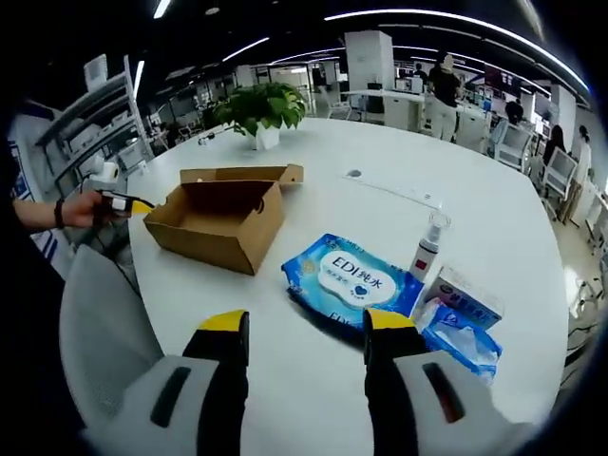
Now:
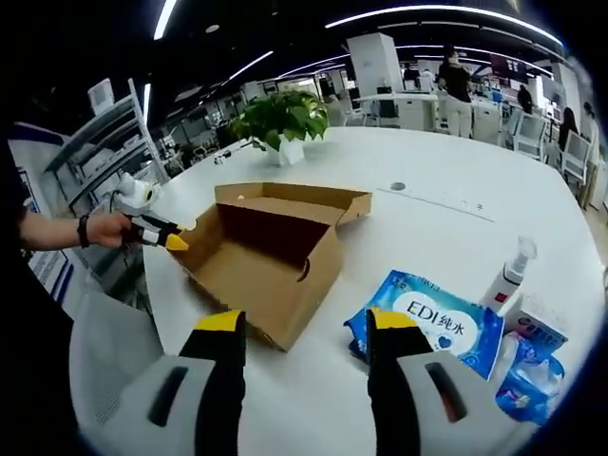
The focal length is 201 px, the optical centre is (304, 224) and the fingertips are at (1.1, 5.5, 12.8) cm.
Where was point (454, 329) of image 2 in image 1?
[372, 282]
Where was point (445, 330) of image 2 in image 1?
[362, 281]
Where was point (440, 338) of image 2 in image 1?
[357, 287]
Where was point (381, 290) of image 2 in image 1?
[313, 246]
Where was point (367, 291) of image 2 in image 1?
[301, 246]
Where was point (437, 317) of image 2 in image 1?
[357, 271]
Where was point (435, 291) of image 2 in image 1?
[360, 252]
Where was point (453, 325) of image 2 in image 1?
[371, 279]
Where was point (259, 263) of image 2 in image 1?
[216, 226]
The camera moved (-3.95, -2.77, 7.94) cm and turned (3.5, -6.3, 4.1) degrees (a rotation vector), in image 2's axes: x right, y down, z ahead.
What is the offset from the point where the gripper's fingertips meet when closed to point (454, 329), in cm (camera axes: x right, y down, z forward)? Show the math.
In image 1: (372, 282)
Lens distortion: too large to triangulate
Estimated depth ≈ 14.4 cm
Right of the camera ≈ 15.6 cm
Down from the camera ≈ 10.9 cm
From the fingertips = (right, down, depth) - fingertips = (15.6, 10.9, 14.4) - (1.1, 5.5, 12.8) = (14.5, 5.4, 1.6) cm
Between the fingers? no
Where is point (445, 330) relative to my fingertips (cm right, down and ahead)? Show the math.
In image 1: (362, 281)
Lens distortion: too large to triangulate
Estimated depth ≈ 14.7 cm
Right of the camera ≈ 14.4 cm
Down from the camera ≈ 10.8 cm
From the fingertips = (right, down, depth) - fingertips = (14.4, 10.8, 14.7) - (1.1, 5.5, 12.8) = (13.3, 5.3, 1.9) cm
Between the fingers? no
